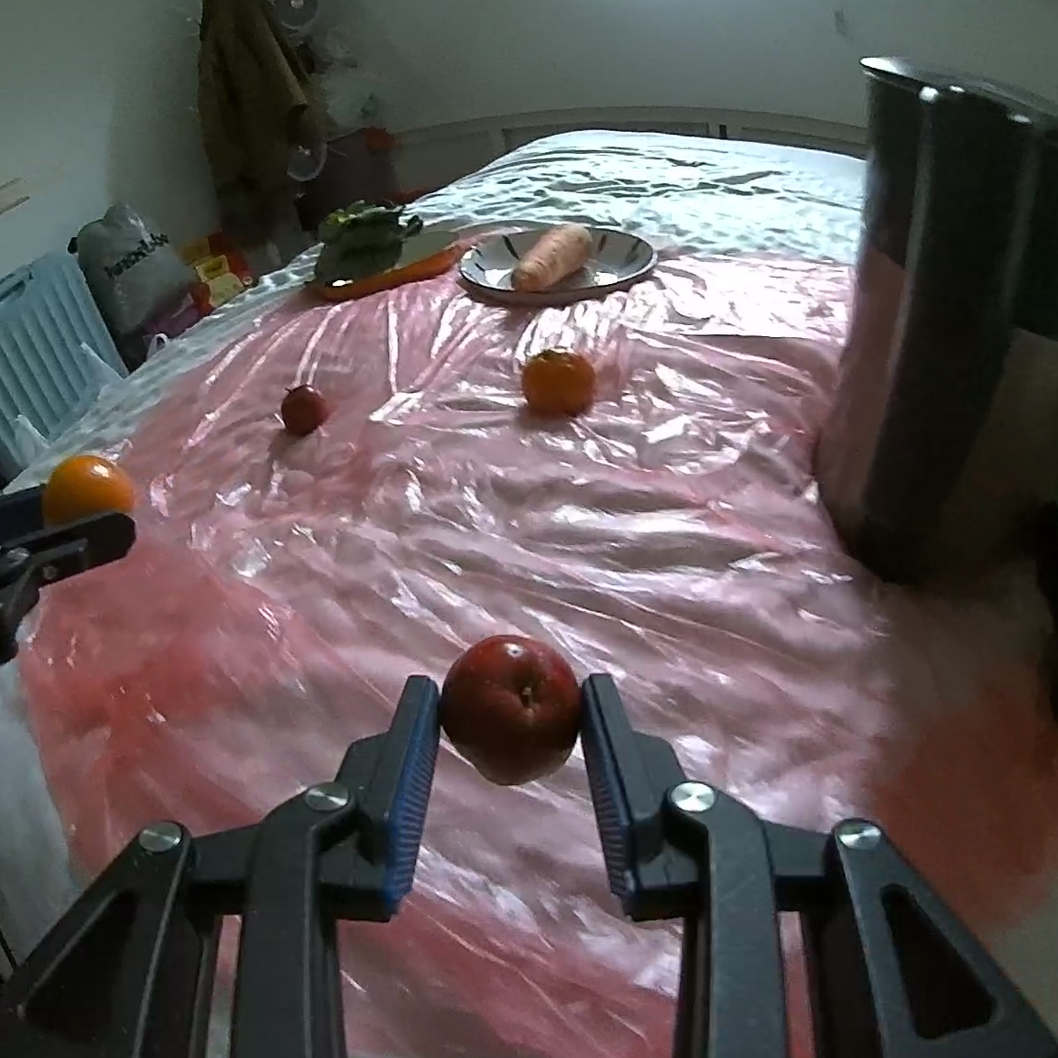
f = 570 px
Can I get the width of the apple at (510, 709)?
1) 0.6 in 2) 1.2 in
2)

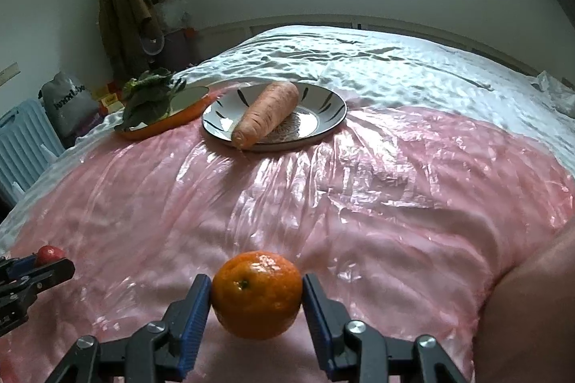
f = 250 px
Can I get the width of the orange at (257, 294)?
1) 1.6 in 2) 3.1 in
1)

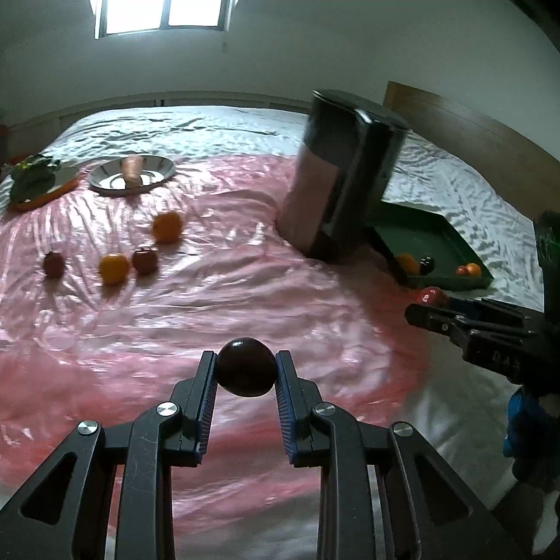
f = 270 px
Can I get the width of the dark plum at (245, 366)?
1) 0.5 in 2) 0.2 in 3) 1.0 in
3)

